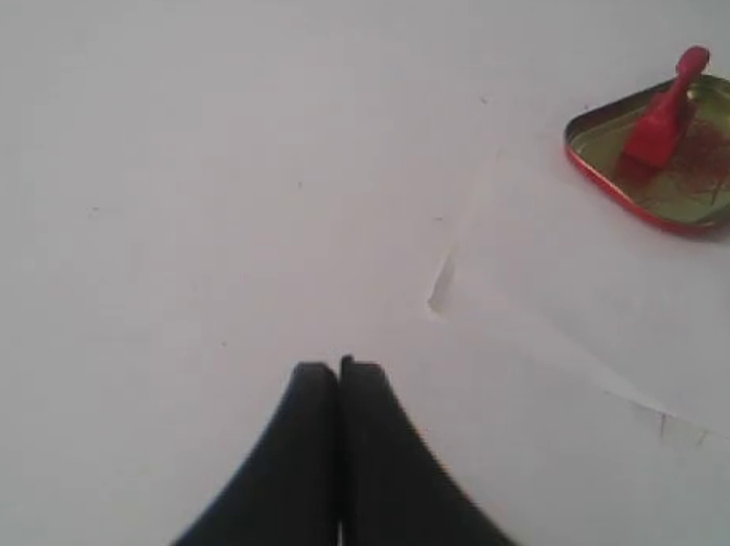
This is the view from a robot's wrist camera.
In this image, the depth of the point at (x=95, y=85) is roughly thirty-seven centimetres.
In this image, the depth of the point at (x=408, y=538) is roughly seven centimetres.
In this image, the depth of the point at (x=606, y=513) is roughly twenty-six centimetres.
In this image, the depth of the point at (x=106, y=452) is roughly twenty-four centimetres.
